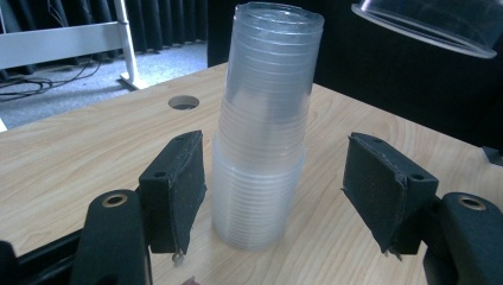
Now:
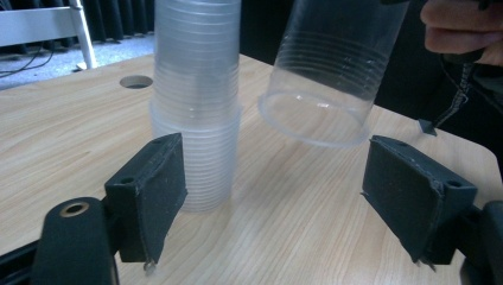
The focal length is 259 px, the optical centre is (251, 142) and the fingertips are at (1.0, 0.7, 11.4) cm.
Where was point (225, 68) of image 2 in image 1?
[297, 103]
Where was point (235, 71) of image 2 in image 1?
[306, 106]
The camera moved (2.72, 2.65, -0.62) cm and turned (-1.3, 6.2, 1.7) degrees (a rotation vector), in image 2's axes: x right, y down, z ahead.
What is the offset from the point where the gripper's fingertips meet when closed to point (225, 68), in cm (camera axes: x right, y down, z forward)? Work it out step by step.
In image 1: (297, 103)
Lens distortion: small
With the camera's turn undone = (297, 103) rotated by (1.3, -6.2, -1.7) degrees = (267, 97)
Disparity in x = 267 − 225 = 42 px
Pixels from centre = 267 − 251 = 16 px
Depth = (focal length × move right − pixels from centre × move ahead) ÷ disparity = (259 × 2.72 − 16 × (-0.62)) ÷ 42 = (704.48 − (-9.92)) ÷ 42 = 714.4 ÷ 42 = 17.0 cm
Right of the camera = (x − centre x) × depth ÷ focal length = (225 − 251) × 17.0 ÷ 259 = -1.7 cm
Down from the camera = (y − centre y) × depth ÷ focal length = (68 − 142) × 17.0 ÷ 259 = -4.9 cm
From the fingertips = (right, down, depth) − fingertips = (-1.7, -4.9, 17.0) − (1.0, 0.7, 11.4) = (-2.7, -5.6, 5.6) cm
Is that point where the fingertips would close? no
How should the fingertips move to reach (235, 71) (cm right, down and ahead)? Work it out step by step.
In image 1: (306, 106)
Lens distortion: small
With the camera's turn undone = (306, 106) rotated by (1.3, -6.2, -1.7) degrees = (276, 99)
Disparity in x = 276 − 235 = 41 px
Pixels from centre = 276 − 251 = 25 px
Depth = (focal length × move right − pixels from centre × move ahead) ÷ disparity = (259 × 2.72 − 25 × (-0.62)) ÷ 41 = (704.48 − (-15.5)) ÷ 41 = 719.98 ÷ 41 = 17.6 cm
Right of the camera = (x − centre x) × depth ÷ focal length = (235 − 251) × 17.6 ÷ 259 = -1.1 cm
Down from the camera = (y − centre y) × depth ÷ focal length = (71 − 142) × 17.6 ÷ 259 = -4.8 cm
From the fingertips = (right, down, depth) − fingertips = (-1.1, -4.8, 17.6) − (1.0, 0.7, 11.4) = (-2.1, -5.5, 6.2) cm
Is that point where the fingertips would close? no
